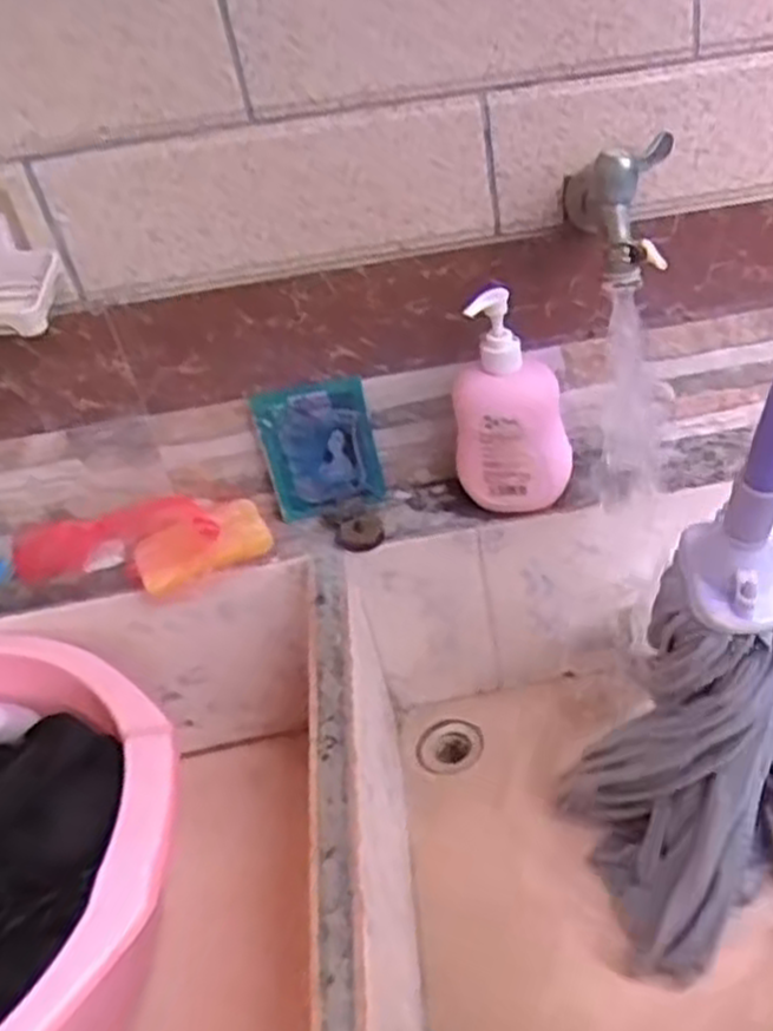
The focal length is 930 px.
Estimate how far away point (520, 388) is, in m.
0.71
